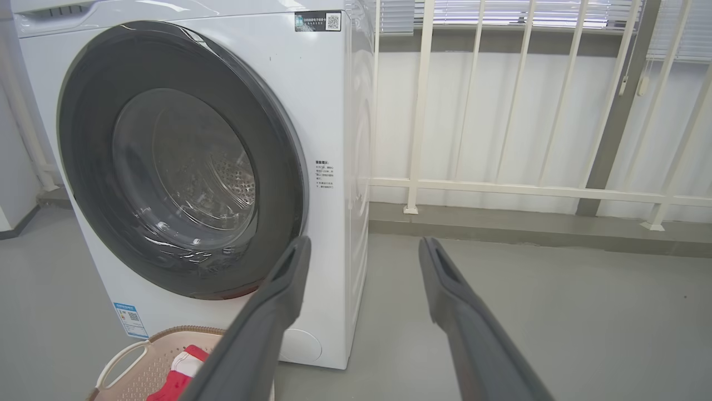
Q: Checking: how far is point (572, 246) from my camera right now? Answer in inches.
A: 45.9 in
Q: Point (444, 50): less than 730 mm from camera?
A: nope
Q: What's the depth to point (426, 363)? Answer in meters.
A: 0.651 m
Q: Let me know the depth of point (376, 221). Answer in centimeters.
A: 125.0 cm
